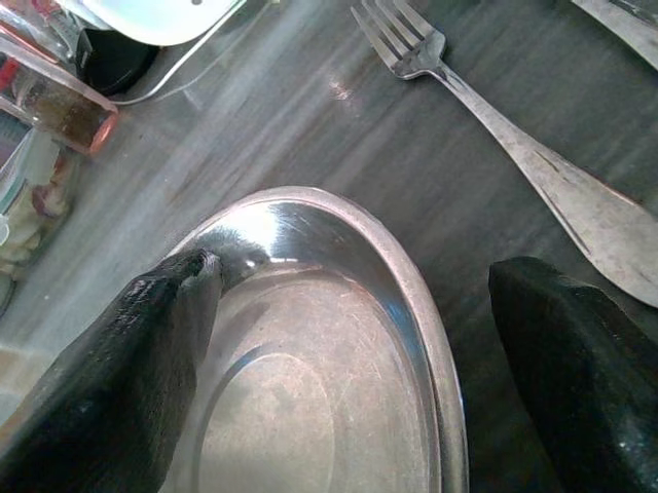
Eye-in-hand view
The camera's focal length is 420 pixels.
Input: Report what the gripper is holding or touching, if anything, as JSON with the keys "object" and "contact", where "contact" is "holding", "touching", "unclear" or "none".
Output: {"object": "shiny metal dish", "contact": "unclear"}
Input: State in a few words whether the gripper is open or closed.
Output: It is open.
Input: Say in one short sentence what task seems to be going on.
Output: The gripper seems to be picking up or putting down a dish on a table.
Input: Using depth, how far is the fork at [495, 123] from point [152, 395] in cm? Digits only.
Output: 10.7
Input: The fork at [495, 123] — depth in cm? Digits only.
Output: 11.6
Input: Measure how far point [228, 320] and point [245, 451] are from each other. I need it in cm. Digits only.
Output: 5.1
